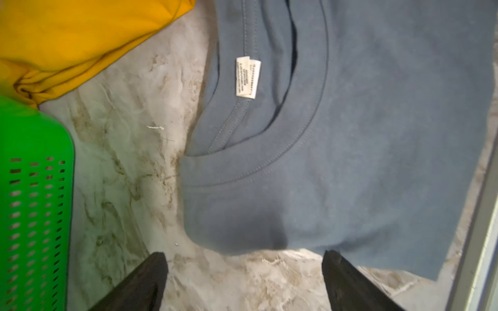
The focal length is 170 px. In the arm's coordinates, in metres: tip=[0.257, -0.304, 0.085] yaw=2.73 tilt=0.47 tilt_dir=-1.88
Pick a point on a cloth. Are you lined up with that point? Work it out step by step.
Cloth: pixel (63, 39)
Spot straight below the gripper: (249, 224)
Offset right in the picture ≈ -0.158 m
Offset up in the picture ≈ 0.146 m
Picture right, in the arm's axes = (cos(yaw), sin(yaw)) = (cos(2.73), sin(2.73)) = (-0.916, 0.400)
Picture up, in the arm's axes = (-sin(yaw), cos(yaw)) = (-0.400, -0.916)
Move = offset right × picture right + offset up × picture up = -0.158 × (-0.916, 0.400) + 0.146 × (-0.400, -0.916) = (0.086, -0.197) m
Target = tip + move = (0.257, -0.304) + (0.086, -0.197) = (0.343, -0.501) m
Length of the move = √(0.086² + (-0.197)²) = 0.215 m
Lined up (within 0.02 m)? 0.215 ≥ 0.02, so no
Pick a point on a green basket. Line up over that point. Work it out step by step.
Green basket: pixel (45, 216)
Spot straight below the gripper: (249, 224)
Offset right in the picture ≈ -0.172 m
Offset up in the picture ≈ 0.006 m
Picture right, in the arm's axes = (cos(yaw), sin(yaw)) = (cos(2.73), sin(2.73)) = (-0.916, 0.400)
Picture up, in the arm's axes = (-sin(yaw), cos(yaw)) = (-0.400, -0.916)
Move = offset right × picture right + offset up × picture up = -0.172 × (-0.916, 0.400) + 0.006 × (-0.400, -0.916) = (0.155, -0.074) m
Target = tip + move = (0.257, -0.304) + (0.155, -0.074) = (0.412, -0.378) m
Length of the move = √(0.155² + (-0.074)²) = 0.172 m
Already lined up (within 0.02 m)? 0.172 ≥ 0.02, so no
